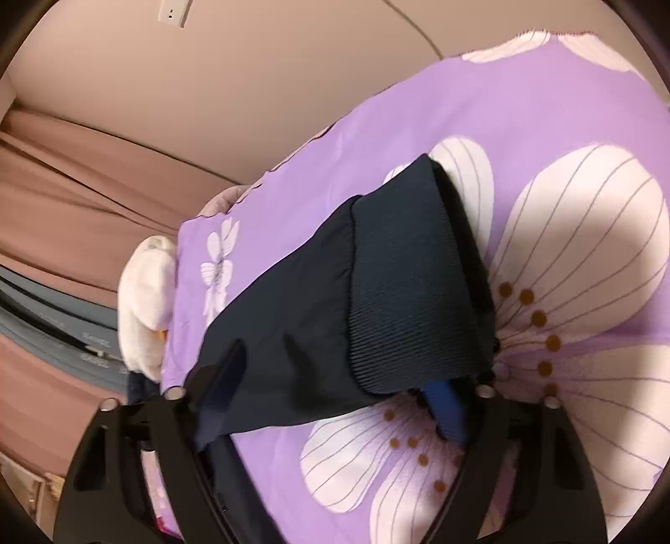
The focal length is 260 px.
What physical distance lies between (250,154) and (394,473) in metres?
1.243

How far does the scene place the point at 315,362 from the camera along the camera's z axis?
11.8 centimetres

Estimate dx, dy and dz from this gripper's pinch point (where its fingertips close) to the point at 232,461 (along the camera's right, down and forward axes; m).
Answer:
(-0.111, 0.170, 0.081)

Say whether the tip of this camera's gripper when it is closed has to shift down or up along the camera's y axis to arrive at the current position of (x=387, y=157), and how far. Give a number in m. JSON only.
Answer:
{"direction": "up", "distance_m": 0.115}

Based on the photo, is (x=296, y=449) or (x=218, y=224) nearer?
(x=296, y=449)

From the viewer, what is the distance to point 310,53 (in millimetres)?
505

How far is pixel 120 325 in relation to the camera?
64.6 centimetres

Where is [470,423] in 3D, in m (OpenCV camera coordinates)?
(0.042, 0.046, 0.060)

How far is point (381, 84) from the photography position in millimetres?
579

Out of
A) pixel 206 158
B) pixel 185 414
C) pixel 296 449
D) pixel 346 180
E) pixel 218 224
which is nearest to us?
pixel 185 414

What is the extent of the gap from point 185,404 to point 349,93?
2.712 ft

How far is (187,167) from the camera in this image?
1180 millimetres

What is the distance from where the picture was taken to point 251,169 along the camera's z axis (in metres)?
1.203

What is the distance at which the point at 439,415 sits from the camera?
0.072 metres

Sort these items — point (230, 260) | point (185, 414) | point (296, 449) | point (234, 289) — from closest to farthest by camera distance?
point (185, 414), point (296, 449), point (234, 289), point (230, 260)

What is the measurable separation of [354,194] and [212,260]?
49.7cm

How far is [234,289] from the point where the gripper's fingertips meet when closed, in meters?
0.260

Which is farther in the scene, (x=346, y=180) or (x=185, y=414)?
(x=346, y=180)

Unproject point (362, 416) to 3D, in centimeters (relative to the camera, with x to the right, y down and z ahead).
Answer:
(1.5, 7.2, 11.5)

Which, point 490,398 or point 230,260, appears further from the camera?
point 230,260

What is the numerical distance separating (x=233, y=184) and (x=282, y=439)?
4.745ft

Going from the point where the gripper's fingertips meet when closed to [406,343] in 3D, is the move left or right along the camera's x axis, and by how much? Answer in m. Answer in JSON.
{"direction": "right", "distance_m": 0.025}

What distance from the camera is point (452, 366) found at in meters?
0.073

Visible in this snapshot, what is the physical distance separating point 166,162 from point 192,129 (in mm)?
349

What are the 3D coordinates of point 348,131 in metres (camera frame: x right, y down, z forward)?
(0.013, -0.125, 0.204)

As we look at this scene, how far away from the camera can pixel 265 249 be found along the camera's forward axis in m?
0.277

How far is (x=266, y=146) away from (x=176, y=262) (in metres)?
0.633
